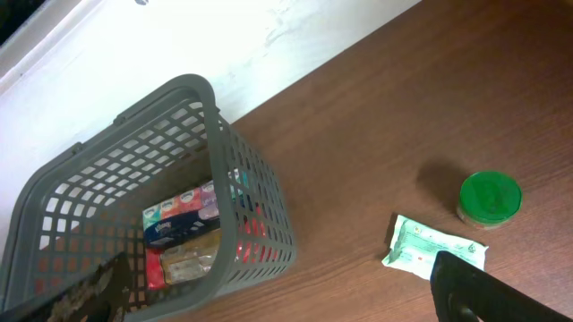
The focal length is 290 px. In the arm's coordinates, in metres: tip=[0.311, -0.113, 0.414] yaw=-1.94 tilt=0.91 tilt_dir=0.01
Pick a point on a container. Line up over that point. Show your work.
Container: pixel (490, 193)
Spot straight below the gripper: (401, 277)
Gap right in the image ≈ 0.127 m
Gap up in the image ≈ 0.098 m
Image right, in the arm's axes = (cos(yaw), sin(yaw)) = (cos(-1.94), sin(-1.94)) = (-0.361, -0.933)
Image up, in the arm's axes = (-sin(yaw), cos(yaw)) = (0.933, -0.361)
Move = gap right × image right + gap up × image up = 0.127 × (-0.361, -0.933) + 0.098 × (0.933, -0.361) = (0.046, -0.154) m
Goal = tip + move = (0.311, -0.113) + (0.046, -0.154) = (0.357, -0.267) m
Distance to move = √(0.046² + (-0.154)²) = 0.161 m
Lined up before moving (within 0.02 m)? 0.161 ≥ 0.02, so no
